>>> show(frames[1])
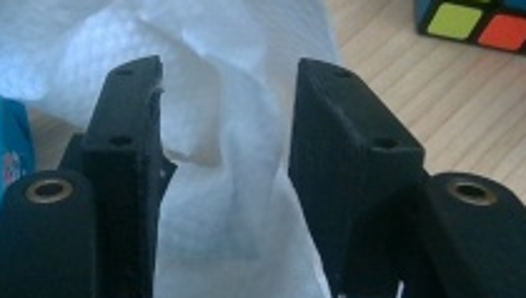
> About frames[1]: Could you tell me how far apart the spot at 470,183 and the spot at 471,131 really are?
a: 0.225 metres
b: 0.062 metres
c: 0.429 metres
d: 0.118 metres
d
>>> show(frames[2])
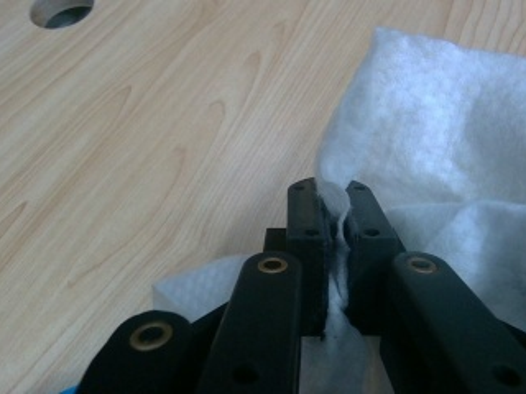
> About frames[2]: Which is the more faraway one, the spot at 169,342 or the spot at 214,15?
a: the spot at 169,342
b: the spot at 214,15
b
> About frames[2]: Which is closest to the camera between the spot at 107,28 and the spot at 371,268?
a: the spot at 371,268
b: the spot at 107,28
a
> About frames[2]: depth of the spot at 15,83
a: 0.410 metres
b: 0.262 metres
b
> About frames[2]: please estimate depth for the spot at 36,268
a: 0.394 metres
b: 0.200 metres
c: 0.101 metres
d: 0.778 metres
b
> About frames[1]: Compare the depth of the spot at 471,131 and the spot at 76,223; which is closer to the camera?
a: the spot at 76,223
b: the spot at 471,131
a
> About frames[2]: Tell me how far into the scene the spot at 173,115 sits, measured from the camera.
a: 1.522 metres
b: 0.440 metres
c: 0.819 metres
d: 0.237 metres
d
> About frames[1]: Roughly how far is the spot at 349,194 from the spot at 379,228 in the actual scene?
0.006 metres.
